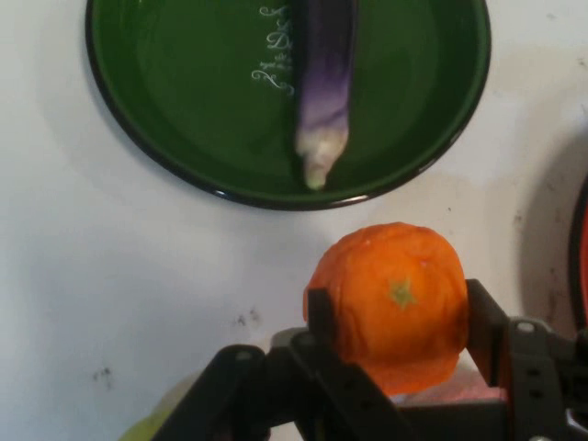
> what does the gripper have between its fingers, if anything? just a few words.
a round orange fruit
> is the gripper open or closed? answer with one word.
open
> For this image, determine the depth of the green round plate at pixel (175, 92). Tell me briefly.
Estimated at 0.319 m.
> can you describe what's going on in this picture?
a black robot gripper is at the bottom of the view with a round orange fruit between its fingers, over a white surface with some dark marks. above it is a dark green plate with a black rim and a long purple eggplant on it. part of something red with a dark rim shows at the right edge, and there's something yellow-green partly hidden behind the gripper.
> Hey, which is nearer the camera, pixel (516, 56) or pixel (469, 413)? Tell me briefly.
Should be pixel (469, 413).
> What's the depth of pixel (12, 217) in this frame? Tell me briefly.
0.294 m.
> Is the purple eggplant at pixel (323, 83) set back farther from the camera than the round orange toy fruit at pixel (397, 304)?
Yep.
